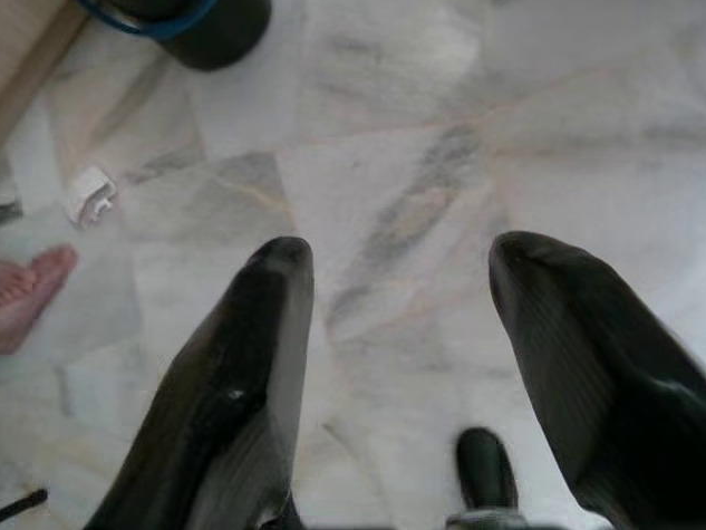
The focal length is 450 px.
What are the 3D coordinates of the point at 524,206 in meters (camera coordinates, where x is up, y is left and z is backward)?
(0.086, -0.253, -0.668)

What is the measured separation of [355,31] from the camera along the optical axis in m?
0.795

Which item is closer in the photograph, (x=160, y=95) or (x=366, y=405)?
(x=366, y=405)

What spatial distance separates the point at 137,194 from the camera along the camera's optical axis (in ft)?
2.800

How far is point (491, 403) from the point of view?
63.4 centimetres

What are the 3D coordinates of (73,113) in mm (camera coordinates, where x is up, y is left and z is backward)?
(308, 569, -910)

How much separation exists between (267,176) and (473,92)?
1.216ft

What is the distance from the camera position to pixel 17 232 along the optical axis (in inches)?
35.83

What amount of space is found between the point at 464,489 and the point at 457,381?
14.2cm

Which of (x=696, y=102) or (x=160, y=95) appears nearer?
(x=696, y=102)

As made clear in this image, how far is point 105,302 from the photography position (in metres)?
0.844

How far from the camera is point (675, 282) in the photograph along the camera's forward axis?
610mm

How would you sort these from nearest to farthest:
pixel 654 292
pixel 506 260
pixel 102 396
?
pixel 506 260, pixel 654 292, pixel 102 396

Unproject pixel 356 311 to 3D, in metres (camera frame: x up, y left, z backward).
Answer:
(-0.073, -0.004, -0.706)

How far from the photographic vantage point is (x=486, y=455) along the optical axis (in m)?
0.607

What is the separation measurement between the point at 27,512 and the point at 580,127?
1.160m

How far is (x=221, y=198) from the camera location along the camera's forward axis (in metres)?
0.810

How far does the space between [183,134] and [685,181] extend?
825 millimetres

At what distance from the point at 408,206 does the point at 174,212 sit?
17.06 inches

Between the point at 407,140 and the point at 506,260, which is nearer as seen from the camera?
the point at 506,260

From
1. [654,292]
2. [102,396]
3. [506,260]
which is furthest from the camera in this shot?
[102,396]

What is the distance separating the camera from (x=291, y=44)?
829 millimetres

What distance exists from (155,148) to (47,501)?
680 mm
